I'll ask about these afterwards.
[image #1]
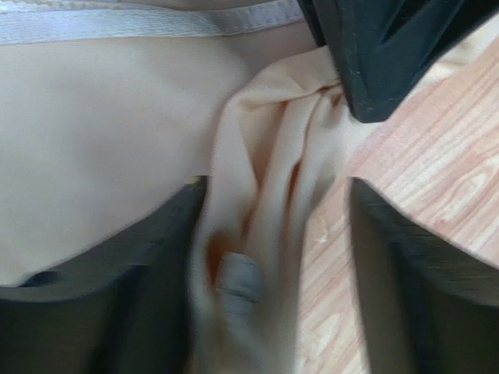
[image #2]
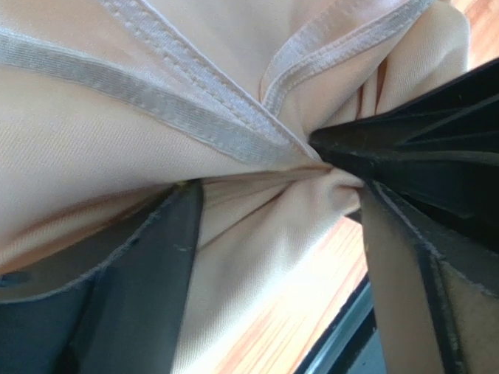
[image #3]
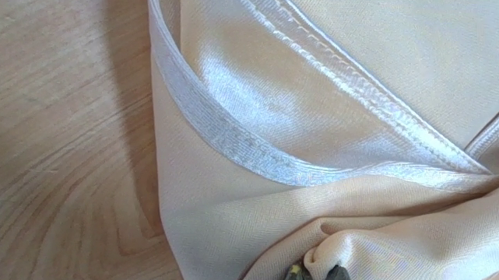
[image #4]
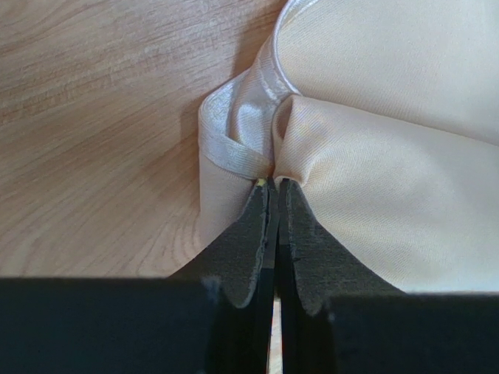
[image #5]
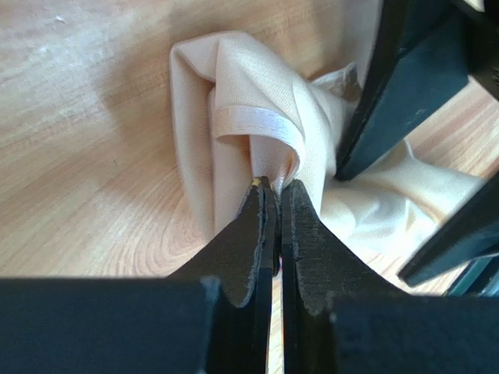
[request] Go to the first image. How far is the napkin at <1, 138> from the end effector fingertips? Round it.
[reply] approx. 9 centimetres
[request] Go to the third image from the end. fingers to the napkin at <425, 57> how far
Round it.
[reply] approx. 7 centimetres
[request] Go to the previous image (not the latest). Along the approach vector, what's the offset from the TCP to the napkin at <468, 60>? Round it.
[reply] approx. 6 centimetres
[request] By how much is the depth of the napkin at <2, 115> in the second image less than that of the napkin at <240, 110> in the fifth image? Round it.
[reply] 4 centimetres
